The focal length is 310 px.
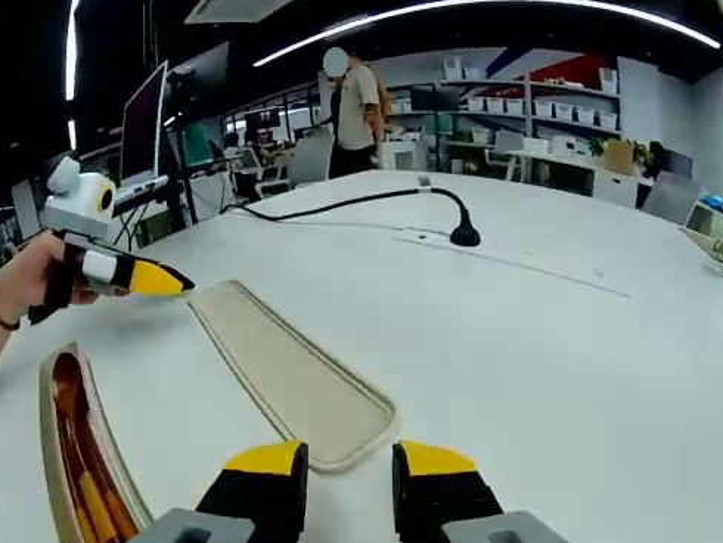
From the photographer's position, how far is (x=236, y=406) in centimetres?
16.0

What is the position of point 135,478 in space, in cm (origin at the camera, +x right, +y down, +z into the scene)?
(-12.2, 10.7, 10.5)

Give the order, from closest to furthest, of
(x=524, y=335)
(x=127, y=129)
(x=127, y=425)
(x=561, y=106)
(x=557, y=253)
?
(x=127, y=425) < (x=524, y=335) < (x=557, y=253) < (x=127, y=129) < (x=561, y=106)

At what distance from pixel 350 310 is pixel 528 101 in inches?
187.25

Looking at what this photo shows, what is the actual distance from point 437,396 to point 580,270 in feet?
0.819

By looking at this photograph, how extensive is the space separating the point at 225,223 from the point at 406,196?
1.179 feet

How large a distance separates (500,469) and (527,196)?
0.648m

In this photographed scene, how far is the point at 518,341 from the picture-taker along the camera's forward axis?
0.637 ft

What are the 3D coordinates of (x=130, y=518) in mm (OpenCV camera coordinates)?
(-113, 117, 82)

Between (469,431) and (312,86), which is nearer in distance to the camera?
(469,431)

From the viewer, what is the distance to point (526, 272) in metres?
0.287

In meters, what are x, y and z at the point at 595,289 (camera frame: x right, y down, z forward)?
(0.234, 0.011, 0.247)

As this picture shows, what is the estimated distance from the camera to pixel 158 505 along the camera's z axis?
9.4cm

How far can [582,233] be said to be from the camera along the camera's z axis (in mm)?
396

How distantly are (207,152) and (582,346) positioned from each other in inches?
71.69

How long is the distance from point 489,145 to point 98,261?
489.0 cm

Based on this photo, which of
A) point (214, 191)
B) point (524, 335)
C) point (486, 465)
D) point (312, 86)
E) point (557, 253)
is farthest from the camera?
point (312, 86)

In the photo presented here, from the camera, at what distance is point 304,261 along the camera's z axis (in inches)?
13.69

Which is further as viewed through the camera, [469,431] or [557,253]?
[557,253]

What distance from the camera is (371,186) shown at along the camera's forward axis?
754 millimetres

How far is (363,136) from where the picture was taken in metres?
1.936

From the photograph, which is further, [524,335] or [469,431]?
[524,335]

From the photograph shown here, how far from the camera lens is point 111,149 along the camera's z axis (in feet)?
12.531
